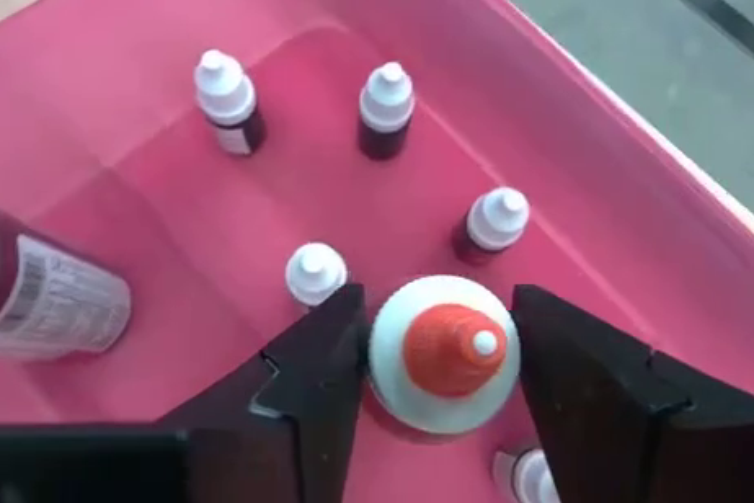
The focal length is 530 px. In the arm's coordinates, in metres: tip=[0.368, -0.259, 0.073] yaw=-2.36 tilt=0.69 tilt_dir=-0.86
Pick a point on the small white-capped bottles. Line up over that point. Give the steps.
Small white-capped bottles: pixel (384, 108)
Going straight down, the gripper lands at: (450, 313)
Gap right in the picture ≈ -0.014 m
Gap up in the picture ≈ 0.071 m
Picture right, in the arm's axes = (cos(yaw), sin(yaw)) = (cos(-2.36), sin(-2.36)) = (-0.710, -0.704)
Picture up, in the arm's axes = (-sin(yaw), cos(yaw)) = (0.704, -0.710)
Move = gap right * picture right + gap up * picture up = -0.014 * (-0.710, -0.704) + 0.071 * (0.704, -0.710) = (0.060, -0.041) m
New position = tip + move = (0.368, -0.259) + (0.060, -0.041) = (0.428, -0.300) m
Length of the move = sqrt(0.060^2 + (-0.041)^2) = 0.073 m
Lined up before the move (within 0.02 m)? 0.073 >= 0.02, so no
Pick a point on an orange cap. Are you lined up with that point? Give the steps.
Orange cap: pixel (444, 365)
Going straight down, the gripper lands at: (450, 313)
Gap right in the picture ≈ -0.004 m
Gap up in the picture ≈ -0.011 m
Picture right, in the arm's axes = (cos(yaw), sin(yaw)) = (cos(-2.36), sin(-2.36)) = (-0.710, -0.704)
Picture up, in the arm's axes = (-sin(yaw), cos(yaw)) = (0.704, -0.710)
Move = gap right * picture right + gap up * picture up = -0.004 * (-0.710, -0.704) + (-0.011) * (0.704, -0.710) = (-0.005, 0.011) m
New position = tip + move = (0.368, -0.259) + (-0.005, 0.011) = (0.363, -0.248) m
Length of the move = sqrt((-0.005)^2 + 0.011^2) = 0.012 m
Lined up (within 0.02 m)? 0.012 < 0.02, so yes
